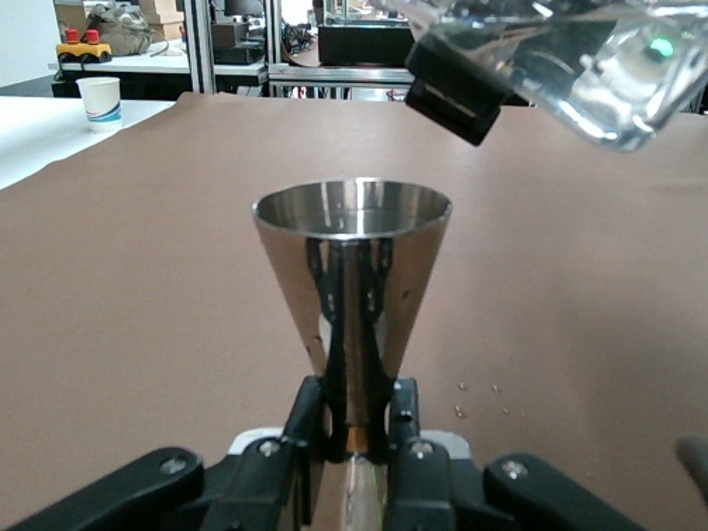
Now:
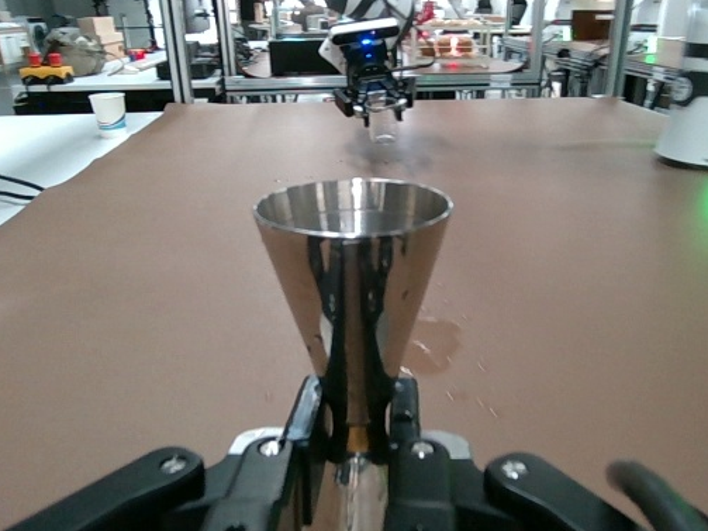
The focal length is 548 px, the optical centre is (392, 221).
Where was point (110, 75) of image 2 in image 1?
[152, 56]
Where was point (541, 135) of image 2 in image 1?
[637, 166]
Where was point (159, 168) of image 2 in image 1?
[118, 179]
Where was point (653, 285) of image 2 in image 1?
out of view
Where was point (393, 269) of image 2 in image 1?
moved
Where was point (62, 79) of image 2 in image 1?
[98, 58]
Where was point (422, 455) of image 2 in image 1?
on the gripper
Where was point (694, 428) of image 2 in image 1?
out of view
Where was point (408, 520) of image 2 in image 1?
on the gripper
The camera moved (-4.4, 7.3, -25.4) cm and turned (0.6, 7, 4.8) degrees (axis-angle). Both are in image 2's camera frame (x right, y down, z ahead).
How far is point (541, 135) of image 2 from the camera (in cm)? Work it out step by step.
Same point in image 1: (637, 166)
Lens distortion: small
Corrected for the turn = (637, 166) rotated by (-0.6, -7, -4.8) degrees = (555, 157)
Disparity in y = 157 - 135 = 22 px
Pixels from centre = 157 - 221 = -64 px
Depth = (focal length * move down - pixels from centre * move ahead) / disparity = (548 * 7.3 - (-64) * (-25.4)) / 22 = (4000.4 - 1625.6) / 22 = 2374.8 / 22 = 107.9 cm
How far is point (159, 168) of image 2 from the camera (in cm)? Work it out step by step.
Same point in image 1: (118, 179)
Lens distortion: small
Corrected for the turn = (118, 179) rotated by (-0.6, -7, -4.8) degrees = (26, 210)
Disparity in x = 26 - 159 = -133 px
Pixels from centre = 26 - 392 = -366 px
Depth = (focal length * move right - pixels from centre * move ahead) / disparity = (548 * (-4.4) - (-366) * (-25.4)) / (-133) = (-2411.2 - 9296.4) / (-133) = -11707.6 / (-133) = 88.0 cm
